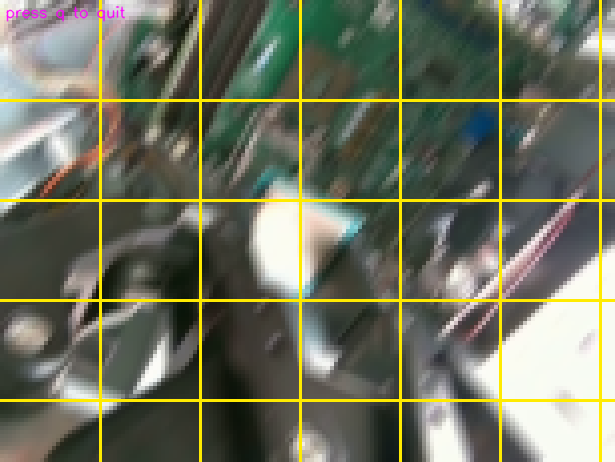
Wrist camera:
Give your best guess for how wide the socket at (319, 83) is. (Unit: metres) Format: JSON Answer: {"estimate_m": 0.041}
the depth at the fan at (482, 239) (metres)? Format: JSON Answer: {"estimate_m": 0.224}
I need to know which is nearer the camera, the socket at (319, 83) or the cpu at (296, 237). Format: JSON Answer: {"estimate": "cpu"}
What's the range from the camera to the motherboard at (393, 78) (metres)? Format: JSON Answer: {"estimate_m": 0.292}
